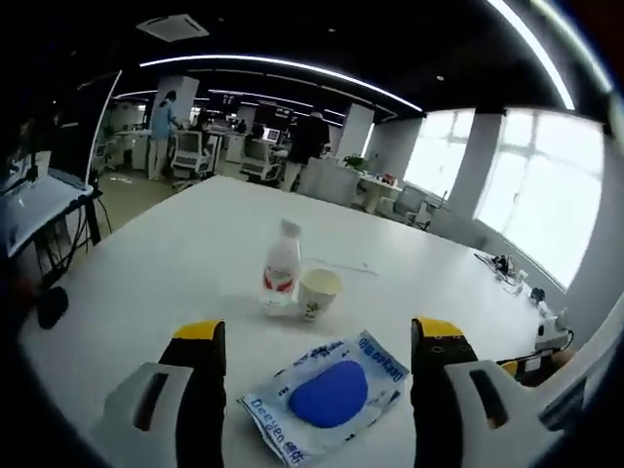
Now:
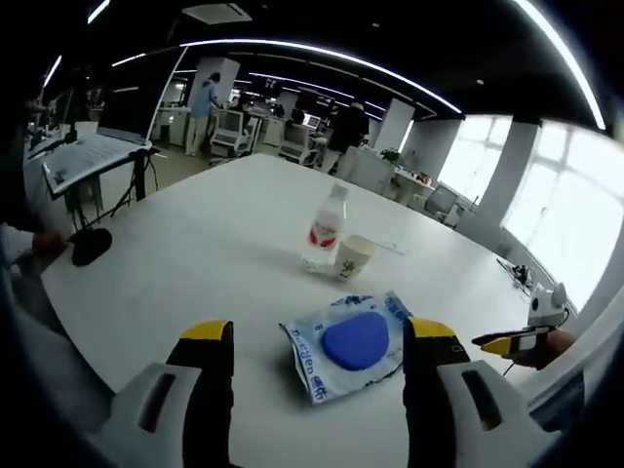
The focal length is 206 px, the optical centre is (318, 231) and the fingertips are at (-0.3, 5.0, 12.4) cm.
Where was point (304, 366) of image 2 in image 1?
[273, 436]
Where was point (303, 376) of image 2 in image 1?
[274, 446]
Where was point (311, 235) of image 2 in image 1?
[265, 280]
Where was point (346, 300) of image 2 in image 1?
[312, 354]
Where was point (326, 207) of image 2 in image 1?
[278, 247]
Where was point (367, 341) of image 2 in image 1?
[342, 394]
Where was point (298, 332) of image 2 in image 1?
[261, 401]
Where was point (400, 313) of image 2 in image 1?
[377, 354]
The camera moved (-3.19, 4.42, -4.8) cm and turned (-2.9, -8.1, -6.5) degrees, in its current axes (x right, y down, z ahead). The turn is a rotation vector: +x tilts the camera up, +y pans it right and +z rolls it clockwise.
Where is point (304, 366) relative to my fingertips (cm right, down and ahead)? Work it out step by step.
Match in image 1: (273, 436)
Lens distortion: too large to triangulate
Depth by eye ≈ 18.3 cm
Right of the camera ≈ -1.5 cm
Down from the camera ≈ 14.1 cm
Offset = (right, down, depth) - fingertips = (-1.5, 14.1, 18.3) - (-0.3, 5.0, 12.4) = (-1.2, 9.1, 5.9) cm
Between the fingers? no
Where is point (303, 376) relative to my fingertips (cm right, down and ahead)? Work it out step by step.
Match in image 1: (274, 446)
Lens distortion: too large to triangulate
Depth by eye ≈ 17.5 cm
Right of the camera ≈ -1.6 cm
Down from the camera ≈ 15.0 cm
Offset = (right, down, depth) - fingertips = (-1.6, 15.0, 17.5) - (-0.3, 5.0, 12.4) = (-1.3, 10.0, 5.1) cm
Between the fingers? no
